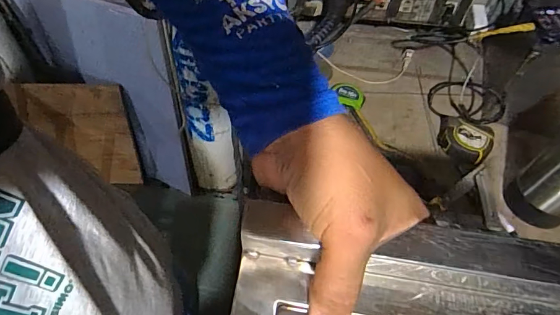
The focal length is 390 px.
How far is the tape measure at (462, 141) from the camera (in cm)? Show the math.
Edge pixels: (438, 134), (492, 149)
Real span ≈ 10.3 cm
Span in pixels = √((492 − 438)² + (149 − 134)²) = 56 px
Distance = focal length × real span ÷ span in pixels = 390 × 10.3 ÷ 56 = 71.7 cm
